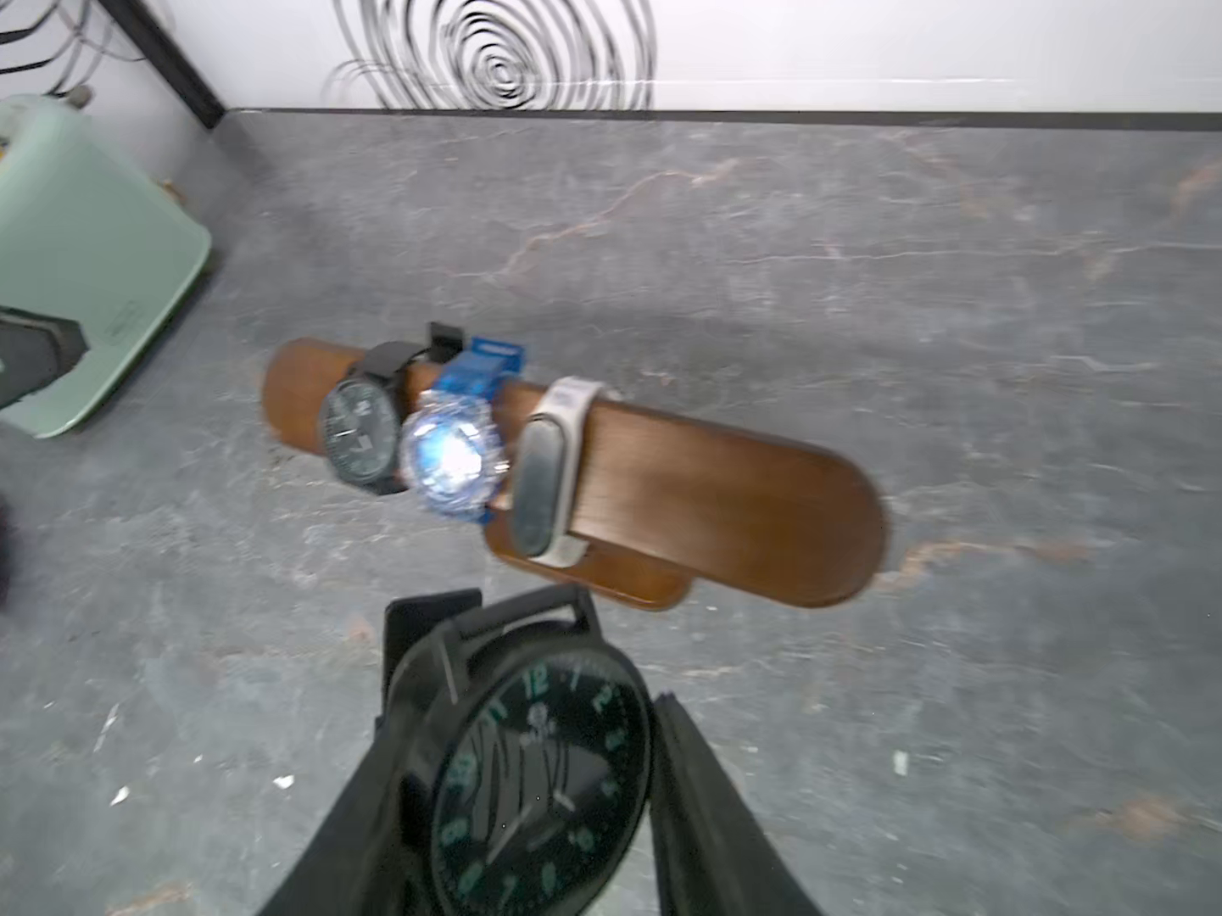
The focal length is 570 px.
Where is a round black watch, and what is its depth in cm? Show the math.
Location: (527, 762)
Edge pixels: (403, 781), (651, 733)
Apparent size = √((651 − 403)² + (781 − 733)²) = 253 px
True size ≈ 3.8 cm
Distance from the camera = focal length × true size ÷ apparent size = 570 × 3.8 ÷ 253 = 8.6 cm
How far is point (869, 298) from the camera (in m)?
0.36
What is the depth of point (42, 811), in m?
0.36
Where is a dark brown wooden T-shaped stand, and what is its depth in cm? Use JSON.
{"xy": [748, 511], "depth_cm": 17.2}
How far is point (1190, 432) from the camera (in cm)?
28.0
